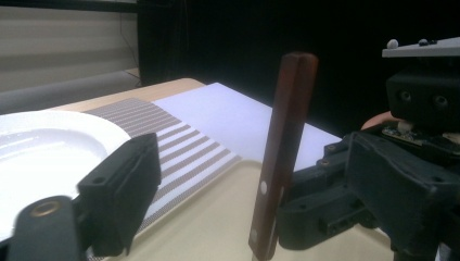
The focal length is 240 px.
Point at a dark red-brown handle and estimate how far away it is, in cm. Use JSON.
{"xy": [282, 158], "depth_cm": 10.4}
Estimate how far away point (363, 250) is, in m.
0.260
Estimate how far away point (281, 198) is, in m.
0.111
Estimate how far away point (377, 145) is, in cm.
8.2
